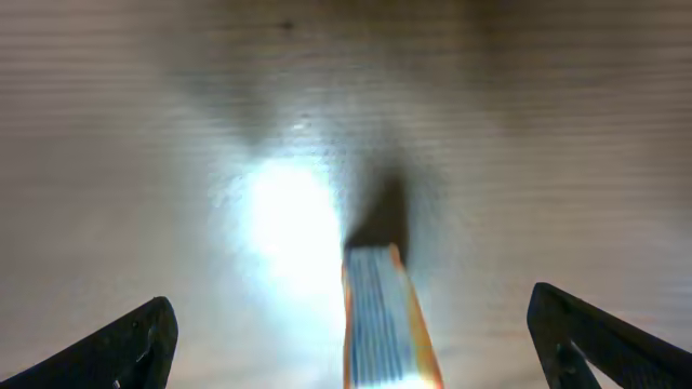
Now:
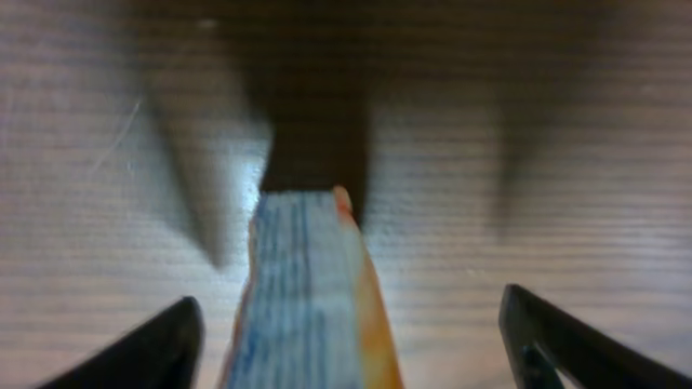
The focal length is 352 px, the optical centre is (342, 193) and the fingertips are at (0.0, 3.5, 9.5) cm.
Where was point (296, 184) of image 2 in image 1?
[366, 238]
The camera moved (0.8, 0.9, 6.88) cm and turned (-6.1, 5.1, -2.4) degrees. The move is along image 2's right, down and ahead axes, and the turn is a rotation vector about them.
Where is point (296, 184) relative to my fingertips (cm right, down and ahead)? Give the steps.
In image 1: (366, 238)
Lens distortion: small
Corrected for the turn = (366, 238) rotated by (6.1, -5.1, 2.4) degrees = (333, 201)
Shift in x = 333 - 296 = 37 px
Pixels from centre = 333 - 342 = -9 px
Depth = (focal length * move right - pixels from centre * move ahead) / shift = (352 * 0.8 - (-9) * 6.88) / 37 = (281.6 - (-61.92)) / 37 = 343.52 / 37 = 9.3 cm
Right of the camera = (x - centre x) * depth / focal length = (296 - 342) * 9.3 / 352 = -1.2 cm
Down from the camera = (y - centre y) * depth / focal length = (184 - 193) * 9.3 / 352 = -0.2 cm
Offset = (right, down, depth) - fingertips = (-1.2, -0.2, 9.3) - (0.0, 3.5, 9.5) = (-1.2, -3.7, -0.2) cm
Would closing now pinch that exact spot? no
